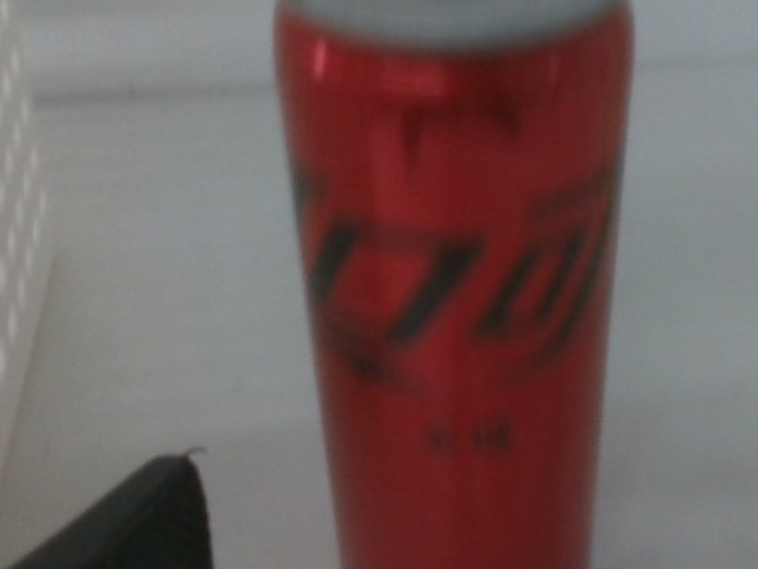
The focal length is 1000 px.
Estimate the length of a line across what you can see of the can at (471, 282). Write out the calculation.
Actual size ≈ 5.1 cm
Opposite edges: (305, 282), (610, 282)
Apparent size = 610 - 305 = 305 px
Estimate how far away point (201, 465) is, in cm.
26.8
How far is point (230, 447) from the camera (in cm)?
27.3
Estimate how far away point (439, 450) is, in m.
0.171
